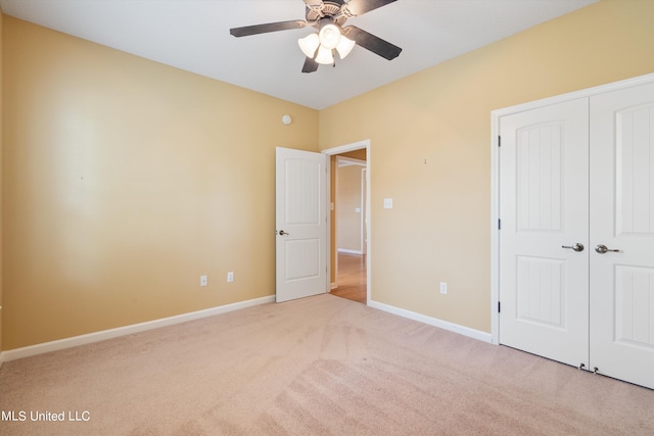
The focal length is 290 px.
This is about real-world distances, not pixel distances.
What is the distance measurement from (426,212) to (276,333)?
2.03 m

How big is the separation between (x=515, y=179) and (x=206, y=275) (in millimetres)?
3350

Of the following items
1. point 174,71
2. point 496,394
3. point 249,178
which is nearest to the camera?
point 496,394

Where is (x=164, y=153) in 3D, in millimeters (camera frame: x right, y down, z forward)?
(-1740, -687, 3104)

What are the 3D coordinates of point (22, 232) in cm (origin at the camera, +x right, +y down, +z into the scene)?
(-253, 12, 242)

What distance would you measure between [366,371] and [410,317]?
1.29 meters

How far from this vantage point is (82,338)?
2.66 metres

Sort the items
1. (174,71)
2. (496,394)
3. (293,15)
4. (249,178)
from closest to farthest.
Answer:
(496,394) → (293,15) → (174,71) → (249,178)

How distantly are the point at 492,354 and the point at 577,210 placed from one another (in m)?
1.35

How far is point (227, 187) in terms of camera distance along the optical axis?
358 cm

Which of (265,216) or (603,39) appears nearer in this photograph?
(603,39)

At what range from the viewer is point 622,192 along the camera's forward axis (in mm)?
2059

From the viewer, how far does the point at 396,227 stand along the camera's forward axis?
11.4 feet

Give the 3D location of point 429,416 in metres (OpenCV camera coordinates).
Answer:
(0.61, 1.17, 1.72)

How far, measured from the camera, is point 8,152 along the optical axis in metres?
2.36

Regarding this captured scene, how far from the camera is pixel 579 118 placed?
7.32ft

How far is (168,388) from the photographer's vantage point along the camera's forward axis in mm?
2002

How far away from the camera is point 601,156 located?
2.14 metres

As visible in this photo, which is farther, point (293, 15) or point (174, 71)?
point (174, 71)

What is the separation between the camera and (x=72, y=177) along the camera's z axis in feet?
8.57

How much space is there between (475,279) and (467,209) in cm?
68

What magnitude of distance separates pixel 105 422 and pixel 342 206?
779 centimetres

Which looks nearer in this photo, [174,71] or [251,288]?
[174,71]
